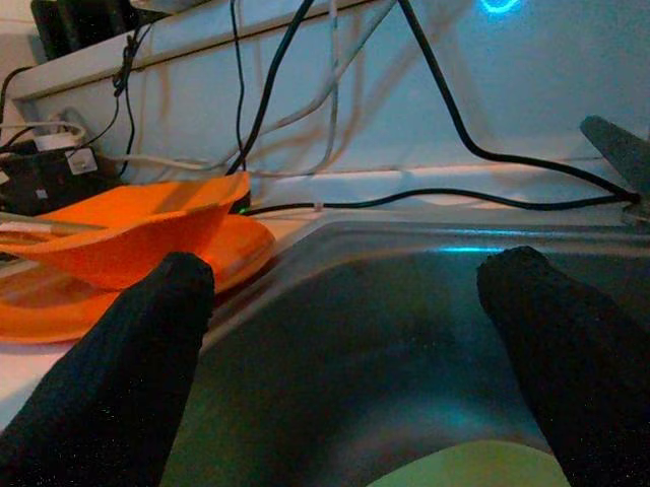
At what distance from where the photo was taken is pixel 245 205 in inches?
19.54

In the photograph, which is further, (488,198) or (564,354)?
(488,198)

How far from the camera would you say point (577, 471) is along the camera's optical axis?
0.226 ft

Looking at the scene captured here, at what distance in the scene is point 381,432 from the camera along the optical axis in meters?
0.338

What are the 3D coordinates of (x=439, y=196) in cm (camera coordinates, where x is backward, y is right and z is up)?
(-40.0, 11.0, 4.0)

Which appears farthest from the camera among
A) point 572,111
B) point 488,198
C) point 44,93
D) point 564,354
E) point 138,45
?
point 44,93

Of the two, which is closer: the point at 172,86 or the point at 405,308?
the point at 405,308

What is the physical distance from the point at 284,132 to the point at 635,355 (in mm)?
442

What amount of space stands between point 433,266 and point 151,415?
0.286 meters

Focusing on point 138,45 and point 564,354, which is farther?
point 138,45

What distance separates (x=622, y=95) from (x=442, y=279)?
7.50 inches

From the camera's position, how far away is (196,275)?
0.091 metres

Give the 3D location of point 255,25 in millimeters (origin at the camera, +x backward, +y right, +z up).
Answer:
(-417, -74, 218)

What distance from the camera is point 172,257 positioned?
0.094 meters

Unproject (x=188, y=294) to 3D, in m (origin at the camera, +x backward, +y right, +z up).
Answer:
(-0.084, -0.029, -0.012)

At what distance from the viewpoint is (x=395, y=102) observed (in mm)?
396

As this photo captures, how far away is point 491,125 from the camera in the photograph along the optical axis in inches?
14.14

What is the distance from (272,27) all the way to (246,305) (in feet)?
0.976

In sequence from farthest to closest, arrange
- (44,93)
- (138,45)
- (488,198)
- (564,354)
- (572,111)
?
1. (44,93)
2. (138,45)
3. (488,198)
4. (572,111)
5. (564,354)

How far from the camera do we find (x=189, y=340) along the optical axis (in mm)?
83

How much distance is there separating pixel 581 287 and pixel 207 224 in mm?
259

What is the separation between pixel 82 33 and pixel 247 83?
15.00 inches

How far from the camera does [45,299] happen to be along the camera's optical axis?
0.313 m
